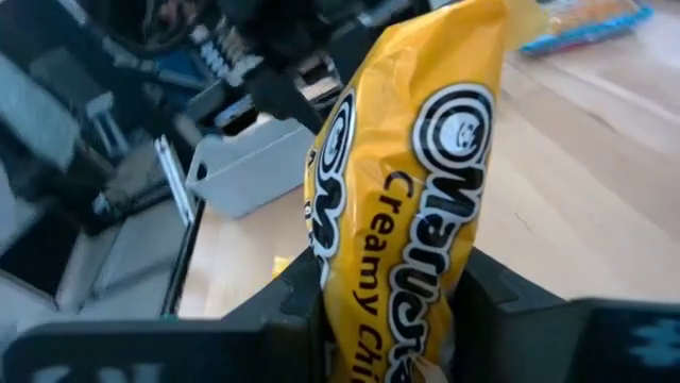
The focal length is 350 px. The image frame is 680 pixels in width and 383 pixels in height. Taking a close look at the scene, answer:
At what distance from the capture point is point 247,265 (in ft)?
1.406

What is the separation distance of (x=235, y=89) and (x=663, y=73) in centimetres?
42.3

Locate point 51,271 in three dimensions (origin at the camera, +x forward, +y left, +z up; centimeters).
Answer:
(233.2, 195.4, -53.8)

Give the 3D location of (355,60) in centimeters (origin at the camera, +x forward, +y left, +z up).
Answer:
(23.4, -1.1, 8.9)

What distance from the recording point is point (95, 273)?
2299 mm

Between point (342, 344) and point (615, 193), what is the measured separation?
0.316 meters

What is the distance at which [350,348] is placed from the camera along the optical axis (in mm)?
71

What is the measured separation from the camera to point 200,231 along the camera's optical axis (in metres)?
0.533

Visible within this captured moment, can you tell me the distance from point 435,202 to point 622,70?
0.454 metres

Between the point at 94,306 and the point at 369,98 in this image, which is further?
the point at 94,306

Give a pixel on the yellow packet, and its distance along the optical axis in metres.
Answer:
[404, 202], 0.065 metres

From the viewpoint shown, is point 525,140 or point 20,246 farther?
point 20,246

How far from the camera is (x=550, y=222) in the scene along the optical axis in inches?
11.52

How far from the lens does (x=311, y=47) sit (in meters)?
0.241

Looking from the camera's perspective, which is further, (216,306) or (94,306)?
(94,306)

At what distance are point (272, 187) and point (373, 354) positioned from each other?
16.97 inches

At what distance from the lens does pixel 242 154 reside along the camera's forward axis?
1.937 ft

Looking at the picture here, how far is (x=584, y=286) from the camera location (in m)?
0.247
